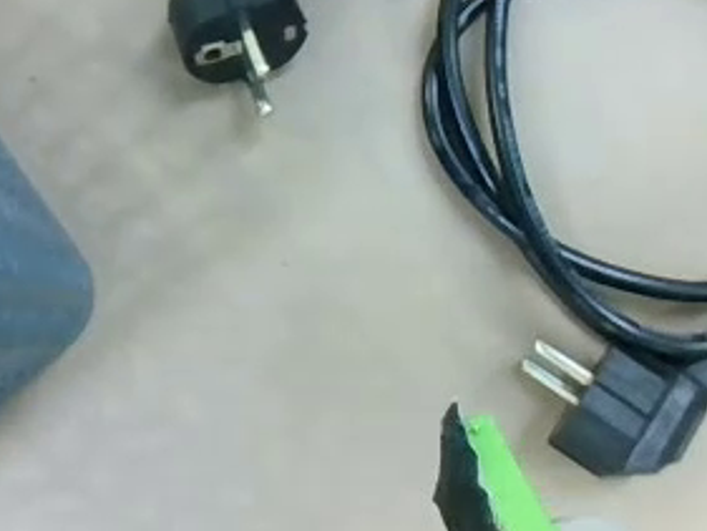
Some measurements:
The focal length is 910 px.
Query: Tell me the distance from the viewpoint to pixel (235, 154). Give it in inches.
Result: 10.7 in
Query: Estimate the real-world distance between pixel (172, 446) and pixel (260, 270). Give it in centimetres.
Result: 5.9 cm
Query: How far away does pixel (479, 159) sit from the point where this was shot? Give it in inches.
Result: 10.5 in
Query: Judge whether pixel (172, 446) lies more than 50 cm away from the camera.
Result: no
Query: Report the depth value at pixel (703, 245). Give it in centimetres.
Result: 27.6 cm
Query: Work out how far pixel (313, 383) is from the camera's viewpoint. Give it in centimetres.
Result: 26.8 cm
